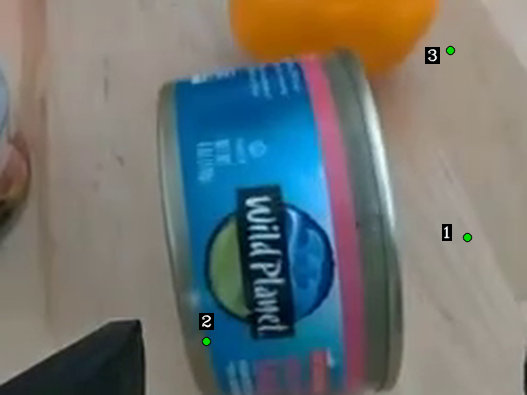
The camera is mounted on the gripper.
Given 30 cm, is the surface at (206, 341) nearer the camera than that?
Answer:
Yes
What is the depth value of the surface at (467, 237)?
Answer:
22.0 cm
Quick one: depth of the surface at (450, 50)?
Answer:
28.1 cm
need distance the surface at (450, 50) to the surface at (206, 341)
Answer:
19.3 cm
